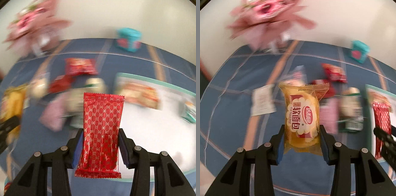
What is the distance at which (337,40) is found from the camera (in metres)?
0.39

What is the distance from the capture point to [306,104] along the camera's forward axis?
0.10 meters

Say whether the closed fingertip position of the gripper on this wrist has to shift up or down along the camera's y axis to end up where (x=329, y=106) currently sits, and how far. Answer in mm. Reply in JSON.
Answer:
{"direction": "up", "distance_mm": 25}

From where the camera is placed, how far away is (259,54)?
38.3 centimetres

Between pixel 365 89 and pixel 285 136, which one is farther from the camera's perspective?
pixel 365 89

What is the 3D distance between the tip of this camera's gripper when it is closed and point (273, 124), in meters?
0.11

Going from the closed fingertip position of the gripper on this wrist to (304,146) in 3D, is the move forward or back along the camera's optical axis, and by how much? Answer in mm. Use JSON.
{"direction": "back", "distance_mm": 36}

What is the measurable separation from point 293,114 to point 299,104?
1.4cm

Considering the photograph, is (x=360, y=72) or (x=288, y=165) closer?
(x=288, y=165)

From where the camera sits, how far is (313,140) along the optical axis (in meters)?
0.09

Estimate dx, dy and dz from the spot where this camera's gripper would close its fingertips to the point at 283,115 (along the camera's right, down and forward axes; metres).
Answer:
(-0.040, 0.001, 0.094)

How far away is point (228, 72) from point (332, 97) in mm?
449

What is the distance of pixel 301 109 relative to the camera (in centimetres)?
10.3

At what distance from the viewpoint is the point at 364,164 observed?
0.136ft

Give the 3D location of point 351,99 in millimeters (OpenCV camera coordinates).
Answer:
(123, 1, 187)

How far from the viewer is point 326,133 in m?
0.09

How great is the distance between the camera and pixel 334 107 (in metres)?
0.19

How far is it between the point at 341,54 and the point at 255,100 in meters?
0.39

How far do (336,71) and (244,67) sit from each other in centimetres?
35.8

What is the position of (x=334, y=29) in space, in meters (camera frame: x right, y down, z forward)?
(0.176, -0.342, 0.340)

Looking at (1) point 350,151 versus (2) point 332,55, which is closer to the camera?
(1) point 350,151

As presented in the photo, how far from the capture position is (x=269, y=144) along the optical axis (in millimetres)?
75

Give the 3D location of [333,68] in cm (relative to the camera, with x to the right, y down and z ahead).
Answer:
(9.9, -8.3, 23.7)

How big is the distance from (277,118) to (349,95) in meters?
0.18

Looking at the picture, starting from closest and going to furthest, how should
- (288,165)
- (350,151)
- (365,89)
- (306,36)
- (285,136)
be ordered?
(350,151), (285,136), (288,165), (365,89), (306,36)

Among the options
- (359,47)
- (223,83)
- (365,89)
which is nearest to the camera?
(365,89)

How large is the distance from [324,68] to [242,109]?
0.26 meters
